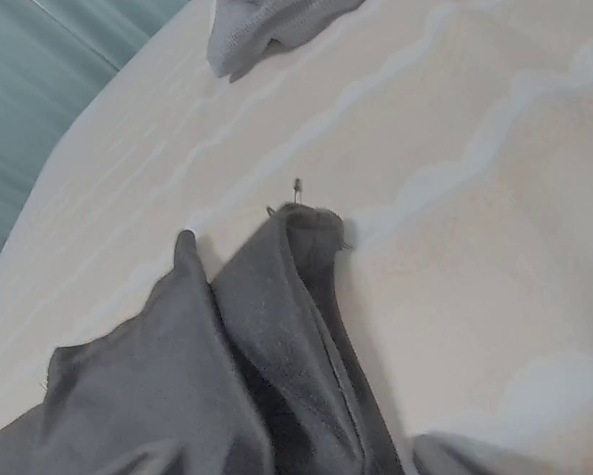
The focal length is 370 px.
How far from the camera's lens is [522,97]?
4.67 inches

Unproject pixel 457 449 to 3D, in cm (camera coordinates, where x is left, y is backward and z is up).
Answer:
(-4.2, -8.2, -5.3)

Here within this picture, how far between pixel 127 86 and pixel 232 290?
29.05 inches

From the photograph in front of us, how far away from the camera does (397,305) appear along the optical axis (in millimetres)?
114

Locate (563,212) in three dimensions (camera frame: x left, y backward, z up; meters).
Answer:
(-0.076, -0.093, 0.008)

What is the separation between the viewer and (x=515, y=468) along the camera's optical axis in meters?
0.071

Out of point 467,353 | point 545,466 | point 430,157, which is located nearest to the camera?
point 545,466

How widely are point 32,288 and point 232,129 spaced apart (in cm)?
35.4

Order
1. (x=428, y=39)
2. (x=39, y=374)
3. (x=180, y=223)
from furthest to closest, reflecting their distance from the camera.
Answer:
(x=39, y=374) > (x=180, y=223) > (x=428, y=39)

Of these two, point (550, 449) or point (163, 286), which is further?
point (163, 286)

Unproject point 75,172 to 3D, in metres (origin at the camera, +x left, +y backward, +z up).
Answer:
(0.383, -0.584, 0.116)

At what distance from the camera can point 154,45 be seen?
2.630 ft

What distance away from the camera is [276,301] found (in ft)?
0.417

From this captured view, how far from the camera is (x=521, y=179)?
0.106 metres

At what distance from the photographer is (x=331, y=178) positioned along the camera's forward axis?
0.530 feet

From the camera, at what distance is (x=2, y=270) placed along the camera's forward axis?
670 millimetres

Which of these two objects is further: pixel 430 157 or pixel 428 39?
pixel 428 39

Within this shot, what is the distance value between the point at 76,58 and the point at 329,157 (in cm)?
172.2

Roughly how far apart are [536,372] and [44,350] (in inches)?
14.23

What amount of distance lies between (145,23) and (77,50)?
339mm

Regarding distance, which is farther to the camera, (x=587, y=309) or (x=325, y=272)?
(x=325, y=272)

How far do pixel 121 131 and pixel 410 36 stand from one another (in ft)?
1.463

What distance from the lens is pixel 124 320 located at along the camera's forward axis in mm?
219
